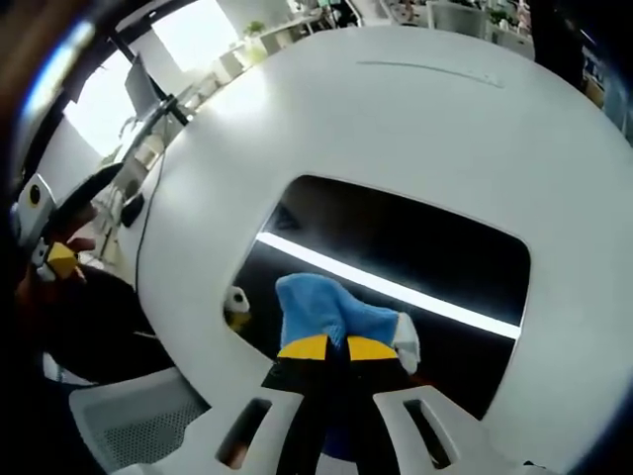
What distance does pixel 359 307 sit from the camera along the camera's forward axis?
0.12m

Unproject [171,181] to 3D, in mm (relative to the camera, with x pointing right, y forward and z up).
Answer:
(-307, 314, 120)

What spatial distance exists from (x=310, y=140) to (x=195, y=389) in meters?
0.31

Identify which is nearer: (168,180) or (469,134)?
(469,134)

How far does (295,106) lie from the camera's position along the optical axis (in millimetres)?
279

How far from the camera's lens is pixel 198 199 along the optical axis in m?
0.25

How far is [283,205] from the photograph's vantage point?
0.19 m

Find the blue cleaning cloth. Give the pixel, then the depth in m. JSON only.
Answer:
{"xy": [321, 309], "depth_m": 0.118}

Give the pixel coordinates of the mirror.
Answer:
(396,267)

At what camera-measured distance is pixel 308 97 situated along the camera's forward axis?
0.28 m

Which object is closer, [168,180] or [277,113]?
[277,113]

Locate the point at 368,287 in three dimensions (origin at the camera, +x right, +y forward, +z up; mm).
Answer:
(28, 142, -31)

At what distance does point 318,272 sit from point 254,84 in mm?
533

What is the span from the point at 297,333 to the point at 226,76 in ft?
16.21

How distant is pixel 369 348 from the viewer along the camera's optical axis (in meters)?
0.09

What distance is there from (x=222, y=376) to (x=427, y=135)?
1.046 feet

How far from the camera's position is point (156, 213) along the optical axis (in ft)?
0.95

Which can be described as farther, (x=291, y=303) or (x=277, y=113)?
(x=277, y=113)

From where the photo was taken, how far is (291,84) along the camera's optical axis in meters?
0.33
